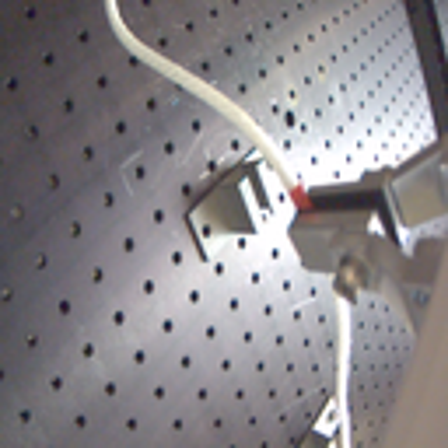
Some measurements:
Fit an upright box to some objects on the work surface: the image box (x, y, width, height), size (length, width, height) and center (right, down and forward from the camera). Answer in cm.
- metal bracket: [186, 154, 87, 105], [6.8, 3.9, 2.9], [1.1, -0.9, 25.7] cm

